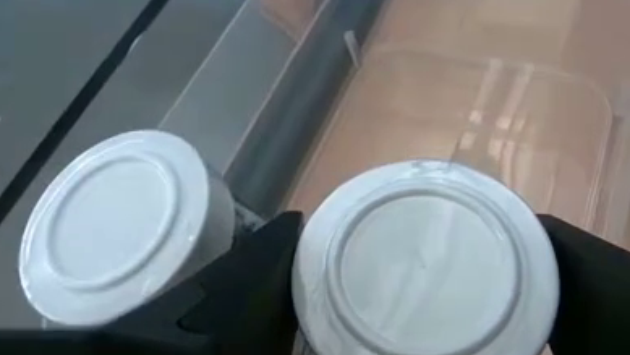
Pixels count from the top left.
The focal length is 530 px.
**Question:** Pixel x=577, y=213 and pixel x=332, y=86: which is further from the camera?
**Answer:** Of pixel x=577, y=213 and pixel x=332, y=86, the one with the larger depth is pixel x=332, y=86.

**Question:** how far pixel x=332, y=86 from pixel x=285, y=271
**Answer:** The straight-line distance between pixel x=332, y=86 and pixel x=285, y=271 is 17.2cm.

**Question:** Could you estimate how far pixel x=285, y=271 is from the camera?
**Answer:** Pixel x=285, y=271 has a depth from the camera of 8.8cm.

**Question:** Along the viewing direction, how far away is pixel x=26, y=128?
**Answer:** The estimated depth of pixel x=26, y=128 from the camera is 163.0cm.

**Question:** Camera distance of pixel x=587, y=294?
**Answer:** Pixel x=587, y=294 lies at roughly 8.0cm from the camera.

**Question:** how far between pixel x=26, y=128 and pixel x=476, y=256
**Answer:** A straight line from pixel x=26, y=128 to pixel x=476, y=256 would be 178.9cm long.

